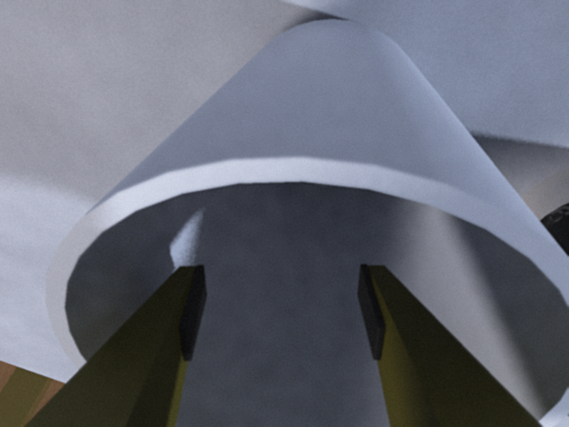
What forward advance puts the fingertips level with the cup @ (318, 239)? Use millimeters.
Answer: 41 mm
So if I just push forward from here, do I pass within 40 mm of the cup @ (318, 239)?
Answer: Yes
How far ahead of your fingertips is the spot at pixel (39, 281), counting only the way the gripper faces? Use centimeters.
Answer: 10.4 cm
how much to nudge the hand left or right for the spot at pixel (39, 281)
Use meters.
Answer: 0.129 m to the left
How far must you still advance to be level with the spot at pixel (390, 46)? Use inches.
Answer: 1.4 in
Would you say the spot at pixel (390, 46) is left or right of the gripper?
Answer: Right
